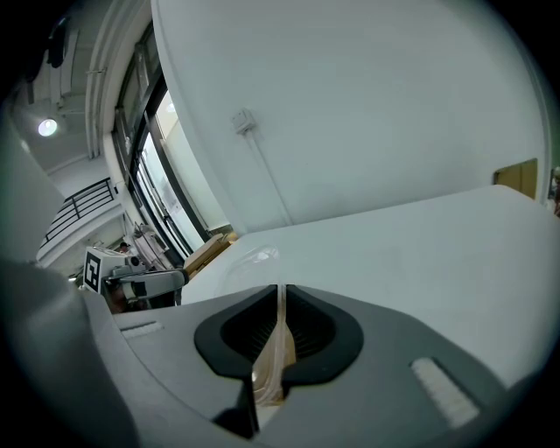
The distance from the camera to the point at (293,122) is 430 mm.
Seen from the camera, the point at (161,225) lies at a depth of 1919 mm.
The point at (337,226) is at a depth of 412 mm.
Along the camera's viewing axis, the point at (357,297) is 193 mm out.
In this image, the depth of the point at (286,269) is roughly 346 mm.
